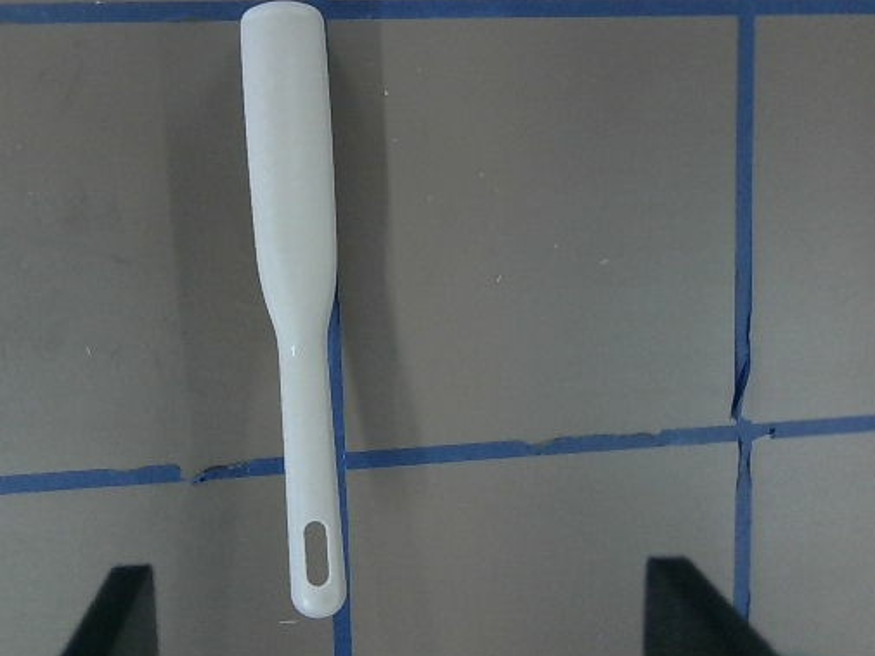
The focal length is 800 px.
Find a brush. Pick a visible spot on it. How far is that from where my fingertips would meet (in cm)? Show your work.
Where the fingertips would meet: at (397, 584), depth ≈ 16.0 cm
Brush: at (298, 305), depth ≈ 37.1 cm
Ahead = object depth - fingertip depth = 37.1 - 16.0 = 21.1 cm
Right of the fingertips ≈ -3.1 cm
Down from the fingertips ≈ -5.0 cm
Distance = √(ahead² + right² + down²) = √(21.1² + (-3.1)² + (-5.0)²) = 21.9 cm
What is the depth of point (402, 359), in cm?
43.7
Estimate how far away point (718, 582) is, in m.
0.471
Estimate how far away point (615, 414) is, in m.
0.453
